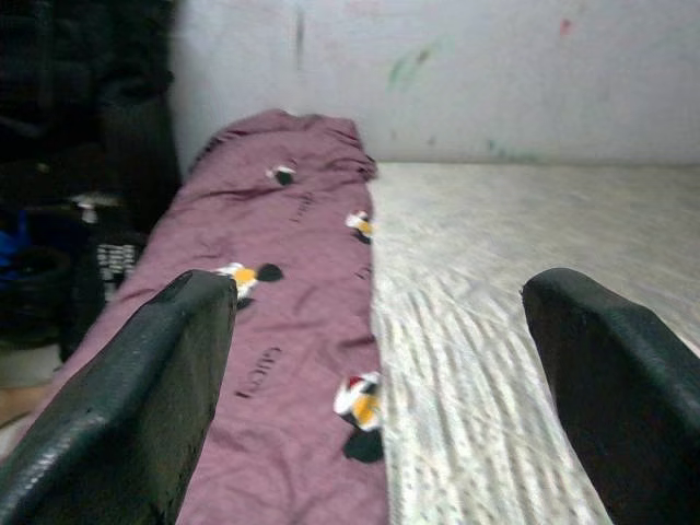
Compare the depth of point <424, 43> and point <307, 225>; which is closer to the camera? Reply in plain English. Between point <307, 225> and point <424, 43>, the nearer to the camera turns out to be point <307, 225>.
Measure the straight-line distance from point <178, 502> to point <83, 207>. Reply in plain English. As the crow flies, point <178, 502> to point <83, 207> is 114.2 cm.
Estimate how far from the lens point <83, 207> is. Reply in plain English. Point <83, 207> lies at roughly 104.0 cm from the camera.
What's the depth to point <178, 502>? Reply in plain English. In camera coordinates, point <178, 502> has a depth of 7.5 cm.
